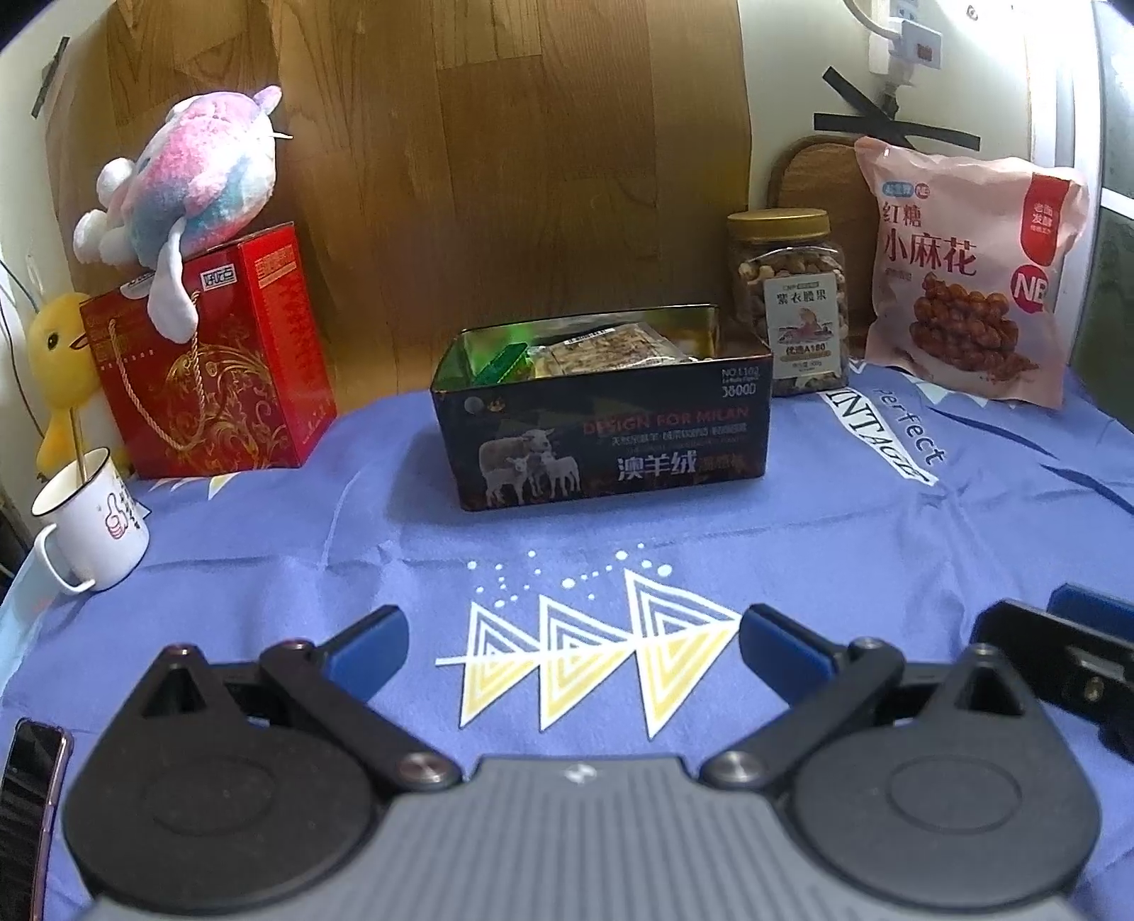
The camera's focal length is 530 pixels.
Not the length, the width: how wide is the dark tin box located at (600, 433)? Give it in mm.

Approximately 196 millimetres

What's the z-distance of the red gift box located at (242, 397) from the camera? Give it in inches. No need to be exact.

Approximately 14 inches

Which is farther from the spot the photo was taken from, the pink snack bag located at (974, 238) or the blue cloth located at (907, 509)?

The pink snack bag

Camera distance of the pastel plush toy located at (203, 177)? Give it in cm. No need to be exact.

Approximately 25 centimetres

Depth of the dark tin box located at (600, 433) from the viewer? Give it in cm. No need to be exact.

Approximately 31 centimetres

